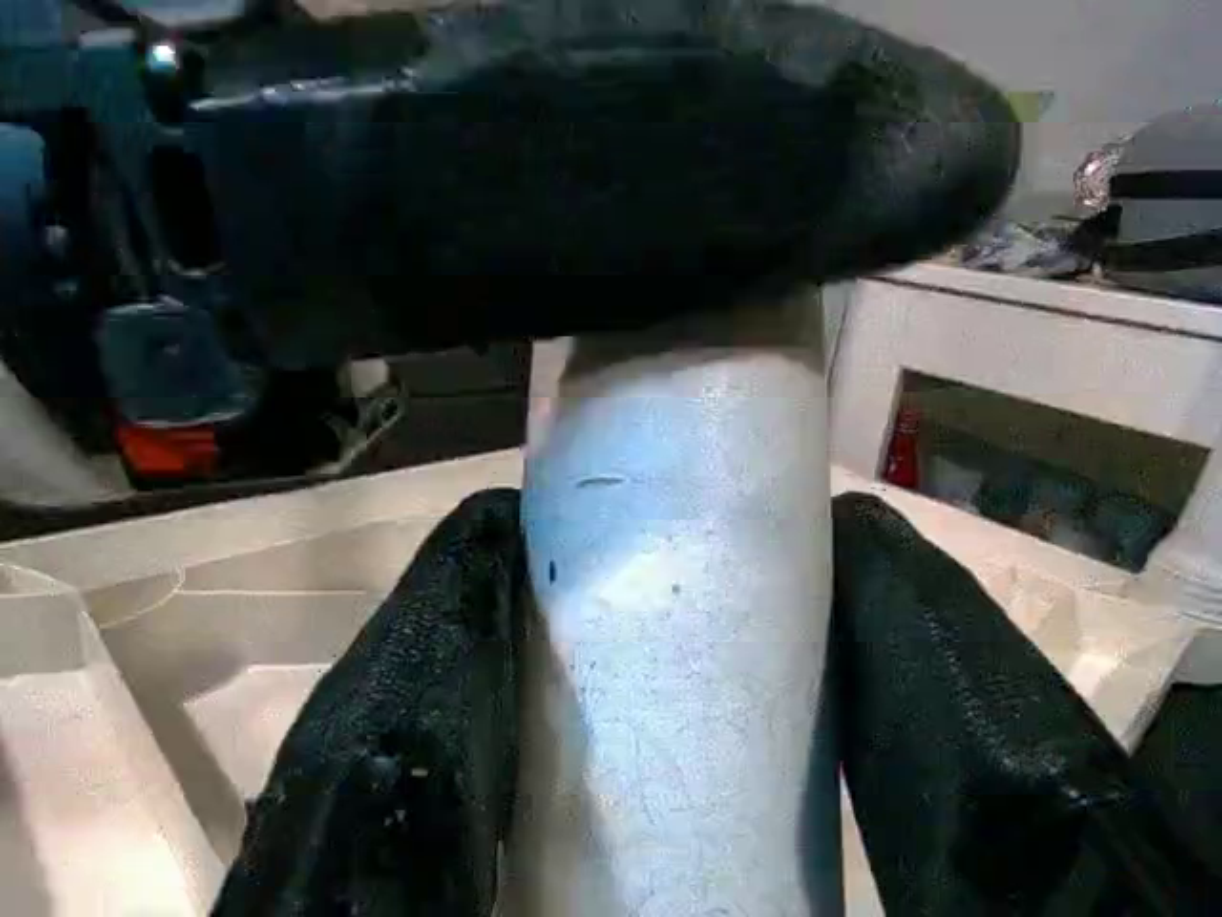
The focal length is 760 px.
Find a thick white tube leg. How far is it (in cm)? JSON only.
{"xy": [680, 797], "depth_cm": 7.9}
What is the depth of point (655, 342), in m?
0.09
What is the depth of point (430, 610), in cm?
7.7
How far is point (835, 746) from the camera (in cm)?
8.8
